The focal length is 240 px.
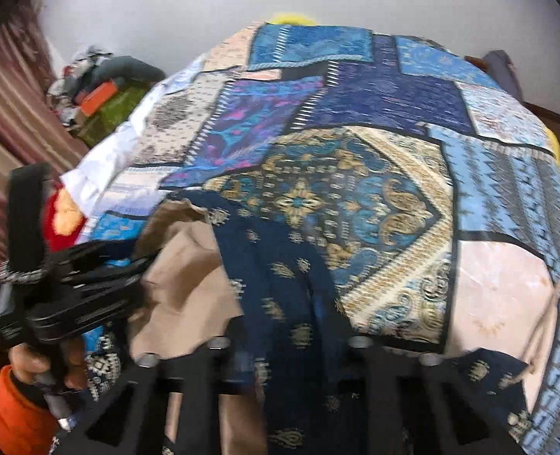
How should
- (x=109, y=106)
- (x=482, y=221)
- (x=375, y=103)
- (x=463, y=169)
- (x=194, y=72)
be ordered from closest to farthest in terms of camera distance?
1. (x=482, y=221)
2. (x=463, y=169)
3. (x=375, y=103)
4. (x=194, y=72)
5. (x=109, y=106)

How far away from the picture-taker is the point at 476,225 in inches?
4.89

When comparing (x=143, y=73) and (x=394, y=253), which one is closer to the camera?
(x=394, y=253)

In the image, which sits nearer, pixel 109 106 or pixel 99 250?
pixel 99 250

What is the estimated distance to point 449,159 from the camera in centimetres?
16.2

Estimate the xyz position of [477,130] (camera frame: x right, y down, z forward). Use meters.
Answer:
(0.218, -0.111, 0.180)

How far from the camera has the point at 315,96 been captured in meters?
0.278

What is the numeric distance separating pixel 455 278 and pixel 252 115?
1.231 feet

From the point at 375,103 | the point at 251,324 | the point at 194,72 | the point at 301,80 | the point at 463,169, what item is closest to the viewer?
the point at 251,324

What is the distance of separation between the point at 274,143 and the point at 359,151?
91mm

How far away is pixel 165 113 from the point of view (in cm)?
42.7

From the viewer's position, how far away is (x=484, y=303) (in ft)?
0.344

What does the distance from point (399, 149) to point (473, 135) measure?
0.380 ft

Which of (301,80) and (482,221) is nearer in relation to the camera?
(482,221)

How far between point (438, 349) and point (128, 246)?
251 millimetres

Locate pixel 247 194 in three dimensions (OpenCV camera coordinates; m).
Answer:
(-0.029, -0.030, 0.211)

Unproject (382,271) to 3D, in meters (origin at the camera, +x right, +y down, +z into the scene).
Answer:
(0.067, 0.029, 0.145)

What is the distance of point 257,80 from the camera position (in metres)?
0.398

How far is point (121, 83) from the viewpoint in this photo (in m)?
1.015

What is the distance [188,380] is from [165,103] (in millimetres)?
557

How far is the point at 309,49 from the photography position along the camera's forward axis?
0.374 m

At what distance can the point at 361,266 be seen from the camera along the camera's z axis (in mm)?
150

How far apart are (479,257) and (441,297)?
39 mm
